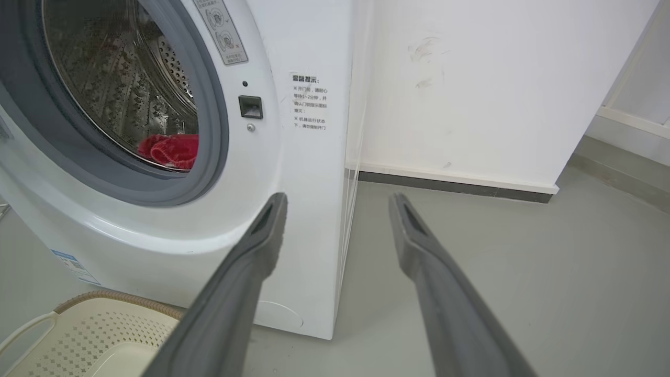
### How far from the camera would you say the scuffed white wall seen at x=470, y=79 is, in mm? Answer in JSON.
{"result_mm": 721}

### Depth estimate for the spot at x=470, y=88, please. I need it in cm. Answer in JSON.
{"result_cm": 73.6}

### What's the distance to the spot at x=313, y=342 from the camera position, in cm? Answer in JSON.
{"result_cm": 52.8}

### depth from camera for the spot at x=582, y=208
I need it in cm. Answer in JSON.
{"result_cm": 87.7}

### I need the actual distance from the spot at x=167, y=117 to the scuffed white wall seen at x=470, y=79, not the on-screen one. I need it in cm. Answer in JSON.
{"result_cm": 84.2}

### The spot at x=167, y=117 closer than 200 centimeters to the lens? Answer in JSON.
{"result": true}

